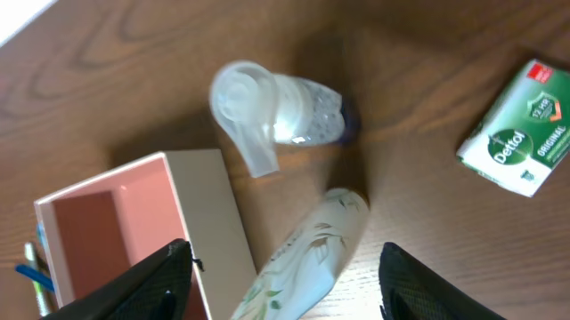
The spot at (72, 221) lies at roughly 13 inches from the camera.
Between the spot at (501, 147) and the spot at (251, 236), the one more in the foreground is the spot at (501, 147).
The camera depth at the spot at (362, 262) is 11 inches.
The spot at (286, 65) appears at a camera distance of 12 inches.
The actual distance between the spot at (72, 221) and the spot at (286, 65) is close to 12 inches.
Weighing the spot at (548, 131) against the spot at (519, 304) for camera distance, the nearer is the spot at (548, 131).
Between the spot at (548, 131) and the spot at (519, 304), the distance is 6 inches.
The spot at (362, 262) and the spot at (251, 236) sit about 5 inches from each other.
